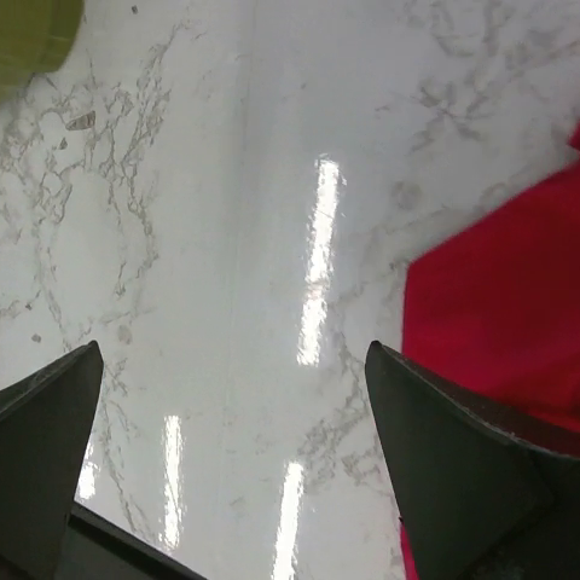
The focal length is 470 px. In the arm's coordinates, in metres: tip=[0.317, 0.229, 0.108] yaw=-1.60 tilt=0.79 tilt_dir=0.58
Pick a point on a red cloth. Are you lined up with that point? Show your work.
Red cloth: at (515, 307)
Spot straight below the gripper: (334, 291)
Offset right in the image ≈ 0.077 m
Offset up in the image ≈ 0.007 m, after correcting for the viewing angle (in raw pixels, the point is below the landing spot)
Image right, in the arm's axes = (cos(yaw), sin(yaw)) = (cos(-1.60), sin(-1.60)) = (-0.029, -1.000)
Image up, in the arm's axes = (-sin(yaw), cos(yaw)) = (1.000, -0.029)
Move = offset right * image right + offset up * image up = 0.077 * (-0.029, -1.000) + 0.007 * (1.000, -0.029) = (0.005, -0.077) m
Target = tip + move = (0.317, 0.229) + (0.005, -0.077) = (0.322, 0.152) m
Length of the move = sqrt(0.005^2 + (-0.077)^2) = 0.077 m
Lined up (within 0.02 m)? 0.077 >= 0.02, so no
